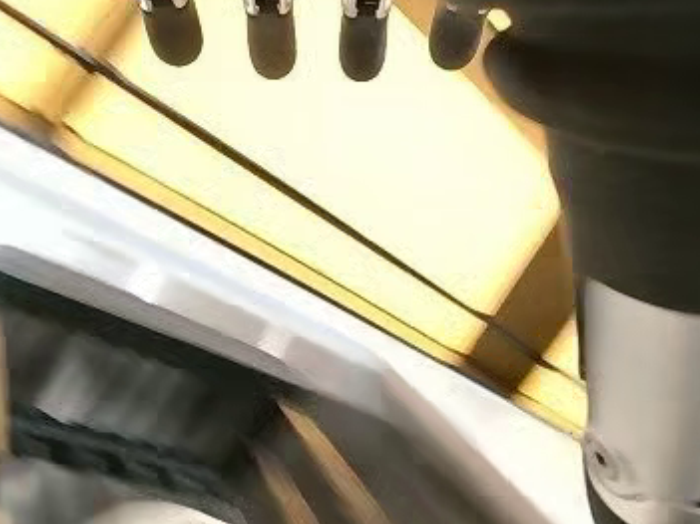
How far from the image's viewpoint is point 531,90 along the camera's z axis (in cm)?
6.3

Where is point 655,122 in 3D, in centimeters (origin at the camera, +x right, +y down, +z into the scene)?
(2.7, -1.2, 5.7)

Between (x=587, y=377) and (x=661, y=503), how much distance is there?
0.78 inches

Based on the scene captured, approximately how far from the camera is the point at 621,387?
82 mm

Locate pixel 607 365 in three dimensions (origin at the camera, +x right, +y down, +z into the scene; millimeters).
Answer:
(31, 13, 82)

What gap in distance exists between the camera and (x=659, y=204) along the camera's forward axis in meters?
0.06

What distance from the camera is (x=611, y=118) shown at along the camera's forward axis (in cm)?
5.9

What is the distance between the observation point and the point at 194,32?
0.520 ft

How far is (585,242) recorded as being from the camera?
0.07 m

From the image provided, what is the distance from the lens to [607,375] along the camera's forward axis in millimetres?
83

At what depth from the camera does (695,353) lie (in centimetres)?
7.3

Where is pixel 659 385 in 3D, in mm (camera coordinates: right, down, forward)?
(36, 14, 78)

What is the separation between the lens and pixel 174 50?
0.16 m
